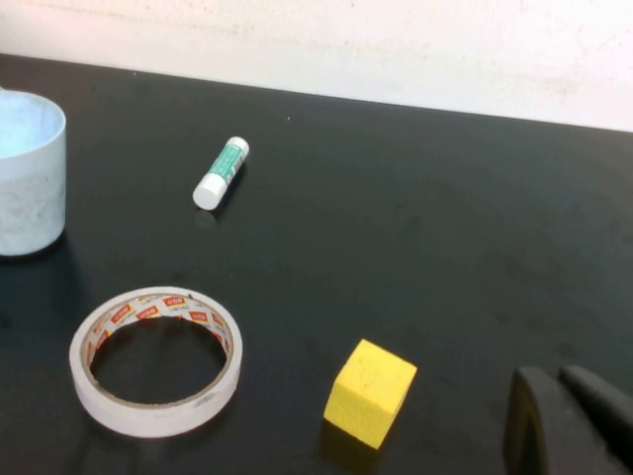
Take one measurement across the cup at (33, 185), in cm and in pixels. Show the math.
True span ~ 10.2 cm
Edges: (33, 94), (33, 251)
Apparent span = 251 - 94 = 157 px
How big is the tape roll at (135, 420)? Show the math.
True span ~ 8.7 cm
Edges: (74, 381), (241, 342)
Apparent span = sqrt((241 - 74)**2 + (381 - 342)**2) = 171 px
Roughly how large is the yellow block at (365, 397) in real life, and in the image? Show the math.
True span ~ 4.7 cm
Edges: (348, 431), (389, 352)
Apparent span = sqrt((389 - 348)**2 + (431 - 352)**2) = 89 px
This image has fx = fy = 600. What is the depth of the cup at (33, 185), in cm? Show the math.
Depth = focal length * true span / apparent span = 600 * 10.2 / 157 = 39.0 cm
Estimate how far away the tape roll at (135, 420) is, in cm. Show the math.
Depth = focal length * true span / apparent span = 600 * 8.7 / 171 = 30.5 cm
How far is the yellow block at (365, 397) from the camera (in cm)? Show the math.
Depth = focal length * true span / apparent span = 600 * 4.7 / 89 = 31.7 cm
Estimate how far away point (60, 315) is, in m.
0.35
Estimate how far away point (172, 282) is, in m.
0.39
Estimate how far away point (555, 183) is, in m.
0.57
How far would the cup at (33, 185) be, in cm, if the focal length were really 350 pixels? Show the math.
Depth = focal length * true span / apparent span = 350 * 10.2 / 157 = 22.7 cm
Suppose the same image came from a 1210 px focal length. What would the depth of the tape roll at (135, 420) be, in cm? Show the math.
Depth = focal length * true span / apparent span = 1210 * 8.7 / 171 = 61.6 cm
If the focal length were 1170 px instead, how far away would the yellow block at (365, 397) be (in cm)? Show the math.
Depth = focal length * true span / apparent span = 1170 * 4.7 / 89 = 61.8 cm
